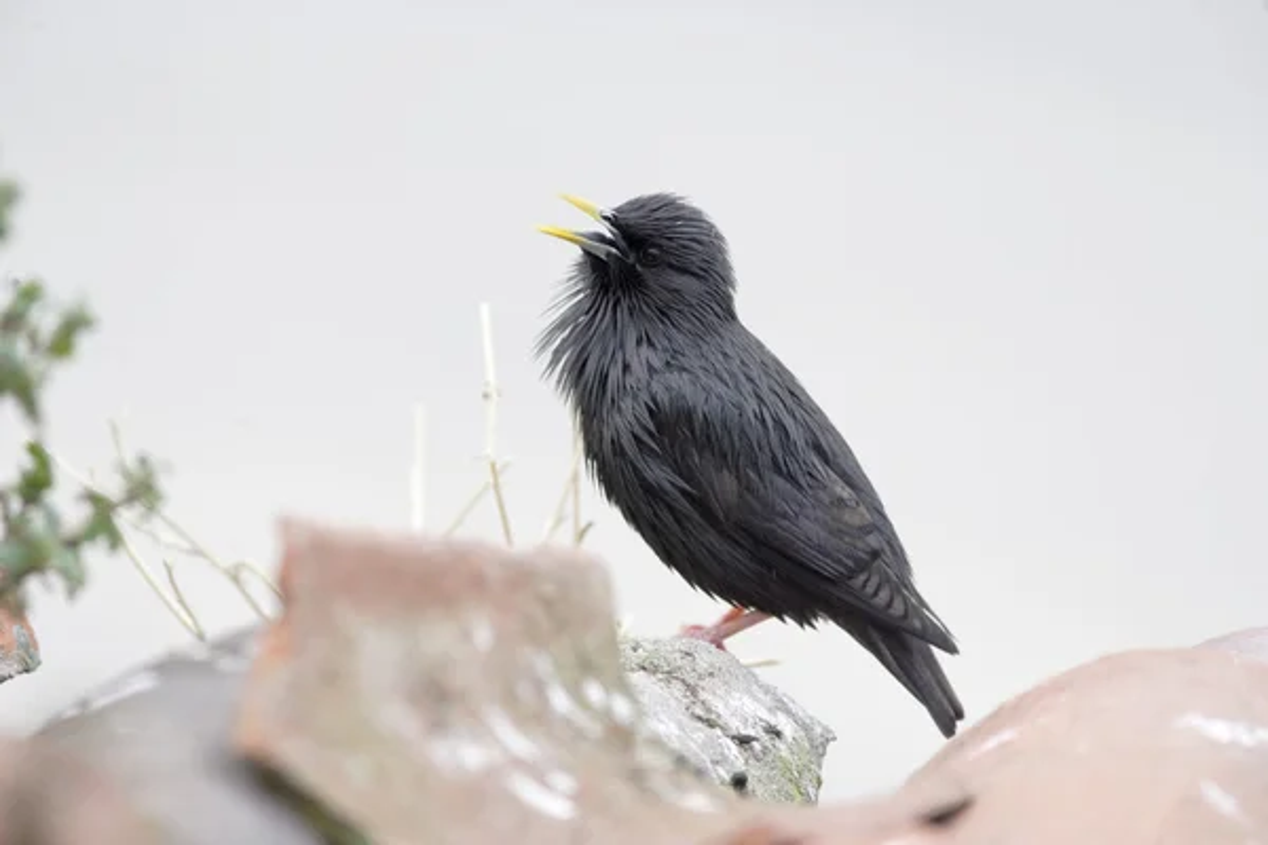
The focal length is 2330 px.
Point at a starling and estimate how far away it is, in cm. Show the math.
Pixel: (728, 444)
Edge pixels: (567, 199), (947, 736)
Apparent size = sqrt((947 - 567)**2 + (736 - 199)**2) = 658 px
Real size ~ 21.0 cm
Distance = focal length * real size / apparent size = 2330 * 21.0 / 658 = 74.4 cm
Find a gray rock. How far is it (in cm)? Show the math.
Pixel: (728, 719)
Edge pixels: (622, 647), (821, 782)
Apparent size = sqrt((821 - 622)**2 + (782 - 647)**2) = 240 px
Real size ~ 6.7 cm
Distance = focal length * real size / apparent size = 2330 * 6.7 / 240 = 65.0 cm
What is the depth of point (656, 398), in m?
0.744
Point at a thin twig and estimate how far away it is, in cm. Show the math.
Pixel: (493, 423)
Edge pixels: (482, 303), (508, 543)
Apparent size = sqrt((508 - 482)**2 + (543 - 303)**2) = 241 px
Real size ~ 7.4 cm
Distance = focal length * real size / apparent size = 2330 * 7.4 / 241 = 71.5 cm
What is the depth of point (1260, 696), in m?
0.467
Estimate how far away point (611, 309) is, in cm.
78.2
